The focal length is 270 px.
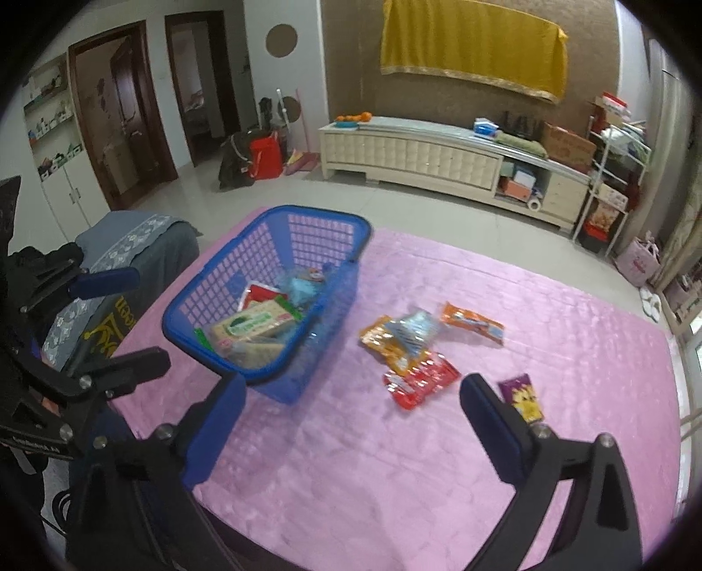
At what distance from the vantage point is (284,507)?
0.721 ft

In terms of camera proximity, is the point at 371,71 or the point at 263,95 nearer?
the point at 371,71

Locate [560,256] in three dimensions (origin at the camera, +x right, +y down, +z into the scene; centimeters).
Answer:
(109.9, -22.7, 109.7)

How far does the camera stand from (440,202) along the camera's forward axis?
1.404m

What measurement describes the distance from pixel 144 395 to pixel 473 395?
43.9 cm

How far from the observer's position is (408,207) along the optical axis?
1.367m

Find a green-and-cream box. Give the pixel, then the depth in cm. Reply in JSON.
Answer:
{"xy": [254, 327], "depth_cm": 31.0}

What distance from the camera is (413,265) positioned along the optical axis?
45.6 cm

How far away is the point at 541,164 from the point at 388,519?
1.572 m

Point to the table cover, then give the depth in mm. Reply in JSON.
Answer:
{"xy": [438, 460], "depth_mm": 249}

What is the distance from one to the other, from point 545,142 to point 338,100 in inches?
54.46

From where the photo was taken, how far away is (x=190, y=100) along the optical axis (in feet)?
8.451

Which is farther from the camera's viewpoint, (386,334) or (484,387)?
(386,334)

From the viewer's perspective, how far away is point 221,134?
2716 mm

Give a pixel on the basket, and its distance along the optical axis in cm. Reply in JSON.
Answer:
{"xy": [228, 281], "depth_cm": 34.0}

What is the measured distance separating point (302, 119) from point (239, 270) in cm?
185.1

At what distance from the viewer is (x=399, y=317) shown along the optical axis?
1.164ft

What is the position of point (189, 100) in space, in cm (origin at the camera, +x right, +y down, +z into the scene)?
(-241.9, -294.5, 259.5)

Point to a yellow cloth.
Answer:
[474,48]

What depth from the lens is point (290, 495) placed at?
230 mm
